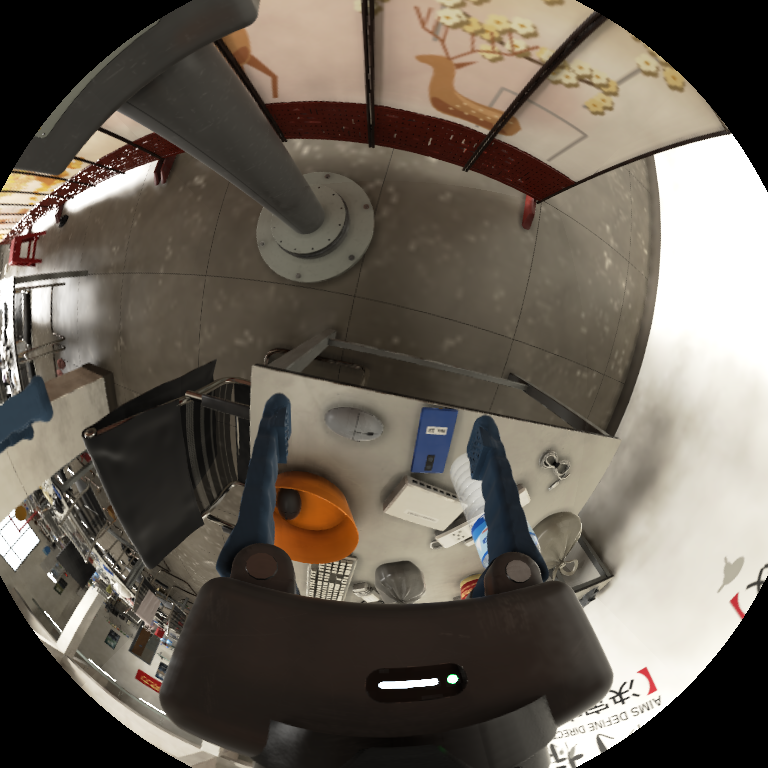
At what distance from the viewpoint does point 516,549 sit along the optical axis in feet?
0.229

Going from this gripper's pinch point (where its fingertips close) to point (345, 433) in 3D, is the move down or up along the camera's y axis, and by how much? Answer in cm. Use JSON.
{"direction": "down", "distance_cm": 6.0}

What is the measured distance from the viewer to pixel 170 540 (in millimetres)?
509

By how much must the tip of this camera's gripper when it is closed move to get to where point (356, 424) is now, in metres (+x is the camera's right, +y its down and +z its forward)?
(-0.047, 0.042, 0.273)

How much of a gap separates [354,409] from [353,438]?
5.3 cm

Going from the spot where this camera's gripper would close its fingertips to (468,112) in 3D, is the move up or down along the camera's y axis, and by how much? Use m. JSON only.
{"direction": "up", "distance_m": 0.918}

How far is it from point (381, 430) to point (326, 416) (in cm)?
10.4

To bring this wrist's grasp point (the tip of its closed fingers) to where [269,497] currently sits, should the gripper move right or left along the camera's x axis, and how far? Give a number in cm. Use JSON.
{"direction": "left", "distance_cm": 4.4}

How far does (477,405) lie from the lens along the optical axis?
4.198ft

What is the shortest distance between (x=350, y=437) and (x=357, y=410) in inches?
2.00

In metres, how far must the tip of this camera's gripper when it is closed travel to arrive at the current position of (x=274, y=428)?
0.074

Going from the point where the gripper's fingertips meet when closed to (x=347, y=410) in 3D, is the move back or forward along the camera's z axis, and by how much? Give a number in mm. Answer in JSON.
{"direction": "forward", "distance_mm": 283}

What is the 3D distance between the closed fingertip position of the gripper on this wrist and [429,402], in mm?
315

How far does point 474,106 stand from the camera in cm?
43.5

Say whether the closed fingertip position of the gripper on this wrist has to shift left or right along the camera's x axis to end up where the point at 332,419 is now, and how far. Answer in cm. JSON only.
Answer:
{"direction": "left", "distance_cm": 9.1}

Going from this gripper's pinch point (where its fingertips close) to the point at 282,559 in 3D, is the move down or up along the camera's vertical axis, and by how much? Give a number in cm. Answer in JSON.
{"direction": "down", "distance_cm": 2.1}

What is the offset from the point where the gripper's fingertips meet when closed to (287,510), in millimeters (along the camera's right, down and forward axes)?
(-216, 256, 331)

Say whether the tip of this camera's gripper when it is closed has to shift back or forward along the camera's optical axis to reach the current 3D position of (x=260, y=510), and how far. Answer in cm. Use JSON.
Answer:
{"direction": "back", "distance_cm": 9.8}

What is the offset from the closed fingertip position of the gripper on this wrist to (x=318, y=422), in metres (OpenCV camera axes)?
(-0.125, 0.045, 0.307)

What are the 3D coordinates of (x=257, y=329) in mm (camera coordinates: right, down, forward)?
(-609, -263, 1126)
